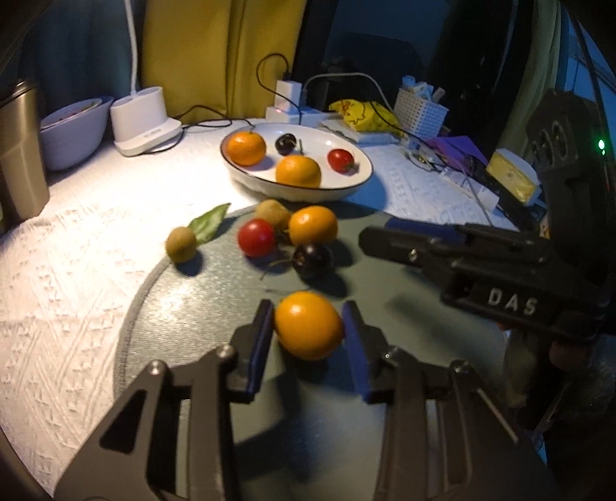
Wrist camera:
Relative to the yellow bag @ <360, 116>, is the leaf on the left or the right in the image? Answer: left
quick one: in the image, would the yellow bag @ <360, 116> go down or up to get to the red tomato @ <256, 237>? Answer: down
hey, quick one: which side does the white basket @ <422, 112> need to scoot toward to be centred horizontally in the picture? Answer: left
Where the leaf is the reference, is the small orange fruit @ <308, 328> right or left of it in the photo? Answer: right
